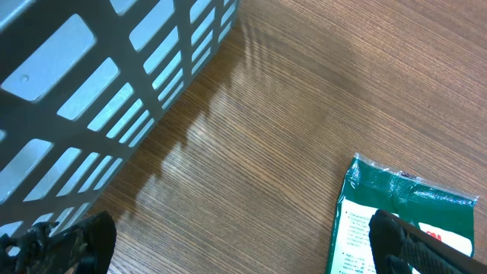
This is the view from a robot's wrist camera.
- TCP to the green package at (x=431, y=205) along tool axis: 11.5 cm
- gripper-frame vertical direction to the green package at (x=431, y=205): down
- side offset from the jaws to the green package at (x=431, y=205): 18.4 cm to the right
